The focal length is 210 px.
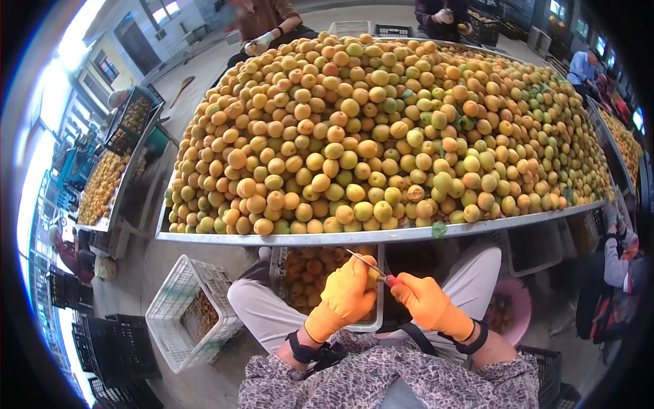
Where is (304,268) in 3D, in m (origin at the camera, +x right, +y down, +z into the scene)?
(-0.104, 0.219, 0.679)

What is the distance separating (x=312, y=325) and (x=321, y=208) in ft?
0.932

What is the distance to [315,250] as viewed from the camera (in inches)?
28.22

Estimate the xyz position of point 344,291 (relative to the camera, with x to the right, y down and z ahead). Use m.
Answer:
(0.014, 0.129, 0.288)

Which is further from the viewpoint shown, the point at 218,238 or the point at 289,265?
the point at 289,265

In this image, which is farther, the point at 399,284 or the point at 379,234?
the point at 379,234

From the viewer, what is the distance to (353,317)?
287 millimetres

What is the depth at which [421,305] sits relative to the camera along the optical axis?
25.7 cm

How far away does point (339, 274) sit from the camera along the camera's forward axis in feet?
1.024

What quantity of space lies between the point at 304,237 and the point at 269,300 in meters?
0.188

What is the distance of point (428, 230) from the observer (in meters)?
0.429

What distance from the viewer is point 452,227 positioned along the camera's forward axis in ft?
1.360

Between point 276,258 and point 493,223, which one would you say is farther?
point 276,258

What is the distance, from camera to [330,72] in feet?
1.606

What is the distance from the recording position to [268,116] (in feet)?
1.773

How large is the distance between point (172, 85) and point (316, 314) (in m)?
3.367

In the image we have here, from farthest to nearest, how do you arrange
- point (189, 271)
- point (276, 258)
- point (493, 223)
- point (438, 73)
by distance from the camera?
1. point (189, 271)
2. point (276, 258)
3. point (438, 73)
4. point (493, 223)

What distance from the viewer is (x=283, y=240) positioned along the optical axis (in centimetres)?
46.8

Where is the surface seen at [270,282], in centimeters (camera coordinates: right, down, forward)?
(-20.5, 24.5, 60.5)

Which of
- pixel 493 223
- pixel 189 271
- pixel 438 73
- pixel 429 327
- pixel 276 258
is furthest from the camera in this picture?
pixel 189 271

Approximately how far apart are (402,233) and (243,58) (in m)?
1.267

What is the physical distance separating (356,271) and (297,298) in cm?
39.5

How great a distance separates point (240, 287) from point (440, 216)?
534mm
